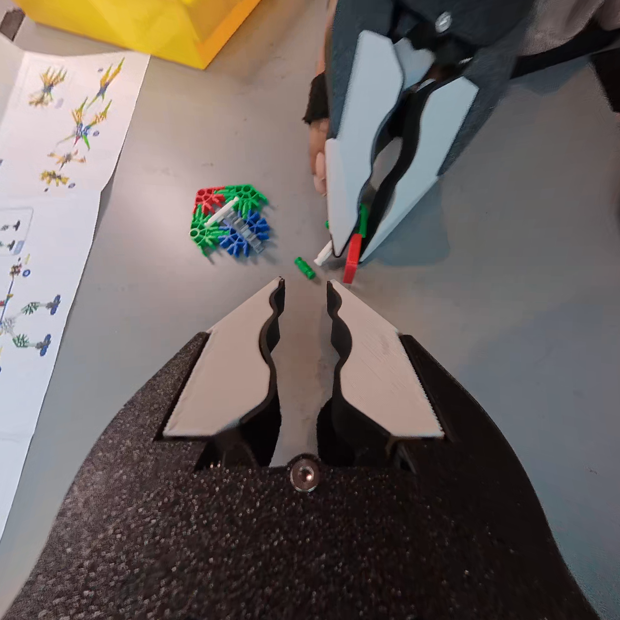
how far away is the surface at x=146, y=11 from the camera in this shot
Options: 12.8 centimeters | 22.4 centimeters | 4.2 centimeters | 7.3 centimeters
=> 22.4 centimeters
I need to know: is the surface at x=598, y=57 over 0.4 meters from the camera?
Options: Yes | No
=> No
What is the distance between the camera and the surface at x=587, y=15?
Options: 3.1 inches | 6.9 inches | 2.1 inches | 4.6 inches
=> 6.9 inches
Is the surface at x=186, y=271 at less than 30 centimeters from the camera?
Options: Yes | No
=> Yes
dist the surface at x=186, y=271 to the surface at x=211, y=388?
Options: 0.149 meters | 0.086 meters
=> 0.149 meters
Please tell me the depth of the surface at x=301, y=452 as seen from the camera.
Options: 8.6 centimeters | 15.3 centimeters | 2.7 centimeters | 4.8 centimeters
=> 15.3 centimeters
